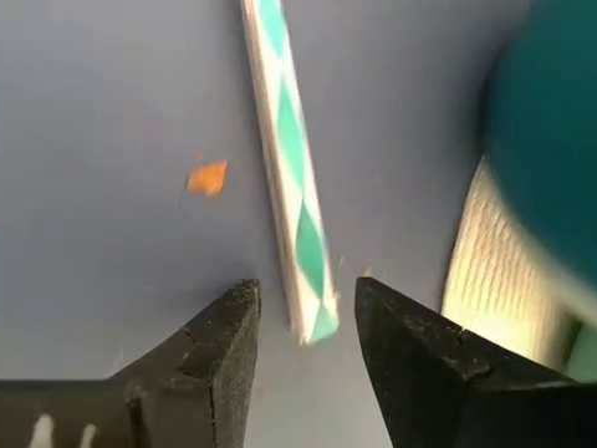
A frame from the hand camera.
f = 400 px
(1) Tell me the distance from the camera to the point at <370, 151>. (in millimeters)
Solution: About 126 mm.
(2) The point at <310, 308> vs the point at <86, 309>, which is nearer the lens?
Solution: The point at <86, 309>.
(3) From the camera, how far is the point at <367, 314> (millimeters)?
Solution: About 92 mm.
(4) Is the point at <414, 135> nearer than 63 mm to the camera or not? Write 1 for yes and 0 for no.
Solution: 0
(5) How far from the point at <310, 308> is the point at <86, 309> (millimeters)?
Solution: About 63 mm.
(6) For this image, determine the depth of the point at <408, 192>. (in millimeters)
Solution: About 140 mm.
